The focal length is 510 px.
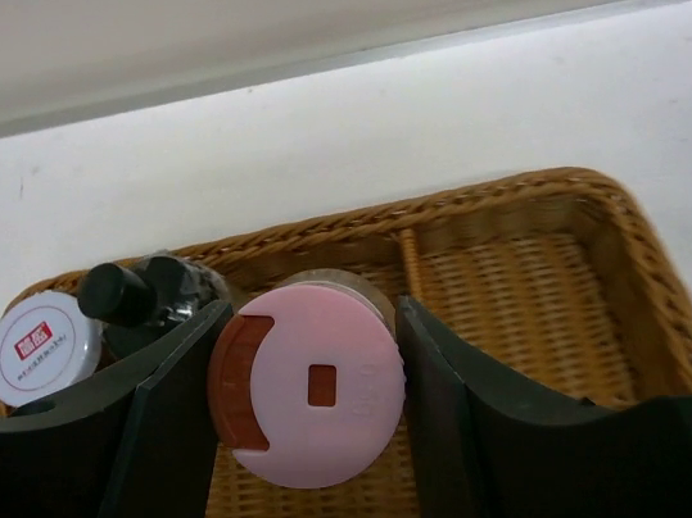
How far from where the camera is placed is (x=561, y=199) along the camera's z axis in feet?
0.945

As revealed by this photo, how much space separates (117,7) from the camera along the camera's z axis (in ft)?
1.293

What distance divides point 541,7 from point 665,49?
0.332 feet

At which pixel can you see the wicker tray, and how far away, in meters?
(521,269), 0.321 meters

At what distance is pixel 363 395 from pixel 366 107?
328mm

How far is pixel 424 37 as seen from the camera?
42.5cm

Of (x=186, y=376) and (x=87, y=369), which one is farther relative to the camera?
(x=87, y=369)

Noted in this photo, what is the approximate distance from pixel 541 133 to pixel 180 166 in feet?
0.934

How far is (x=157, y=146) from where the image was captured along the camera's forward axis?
16.98 inches

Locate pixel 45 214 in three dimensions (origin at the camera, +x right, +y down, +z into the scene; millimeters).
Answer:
(-262, -39, 428)

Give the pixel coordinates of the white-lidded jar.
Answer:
[43,346]

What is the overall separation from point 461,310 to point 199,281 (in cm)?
16.3

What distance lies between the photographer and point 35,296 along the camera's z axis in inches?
10.61

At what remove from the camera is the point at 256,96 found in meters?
0.431

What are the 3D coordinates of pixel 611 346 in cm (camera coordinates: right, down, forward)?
(15.2, 5.0, 29.3)

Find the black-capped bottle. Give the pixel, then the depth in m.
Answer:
[127, 298], 0.212 m

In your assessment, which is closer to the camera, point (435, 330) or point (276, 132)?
point (435, 330)

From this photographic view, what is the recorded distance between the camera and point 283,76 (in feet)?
1.426

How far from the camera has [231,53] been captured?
452mm

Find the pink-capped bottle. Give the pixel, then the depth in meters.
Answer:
(326, 363), 0.114 meters

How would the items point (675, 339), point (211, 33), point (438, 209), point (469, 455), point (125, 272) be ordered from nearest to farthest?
1. point (469, 455)
2. point (125, 272)
3. point (675, 339)
4. point (438, 209)
5. point (211, 33)
